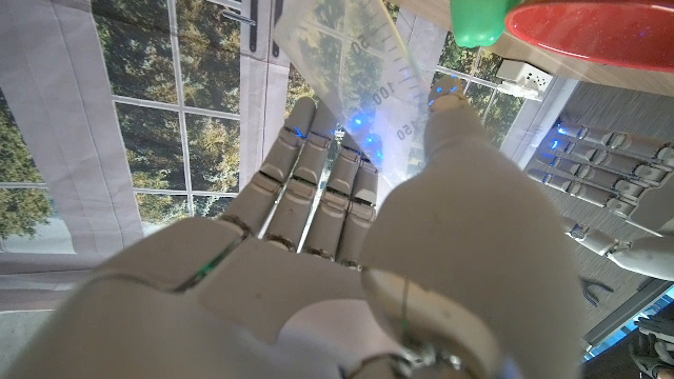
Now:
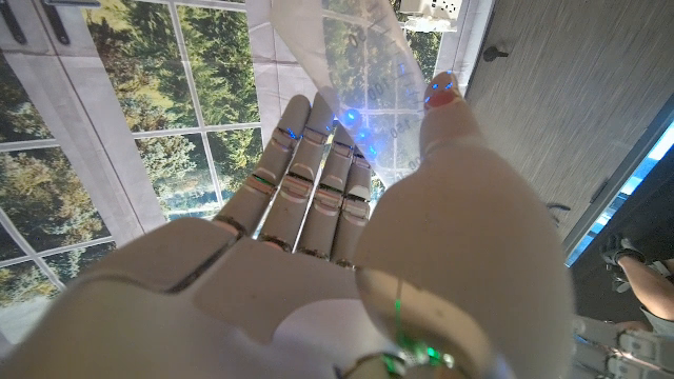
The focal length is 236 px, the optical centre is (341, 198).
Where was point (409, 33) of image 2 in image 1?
[497, 92]
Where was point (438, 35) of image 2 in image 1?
[521, 99]
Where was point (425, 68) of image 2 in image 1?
[503, 124]
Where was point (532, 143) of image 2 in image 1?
[582, 215]
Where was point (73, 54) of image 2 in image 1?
[275, 63]
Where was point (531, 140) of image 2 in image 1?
[581, 212]
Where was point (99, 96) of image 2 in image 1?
[277, 93]
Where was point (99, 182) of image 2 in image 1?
[250, 151]
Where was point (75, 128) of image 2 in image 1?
[253, 111]
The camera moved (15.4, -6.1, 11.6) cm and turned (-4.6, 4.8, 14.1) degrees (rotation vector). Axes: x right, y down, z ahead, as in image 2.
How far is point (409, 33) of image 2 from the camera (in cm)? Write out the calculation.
Match in image 1: (497, 92)
Lens distortion: small, but non-square pixels can throw off triangulation
Depth ~ 62.4 cm
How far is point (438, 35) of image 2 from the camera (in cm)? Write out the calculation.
Match in image 1: (521, 99)
Lens distortion: small, but non-square pixels can throw off triangulation
Depth ~ 65.9 cm
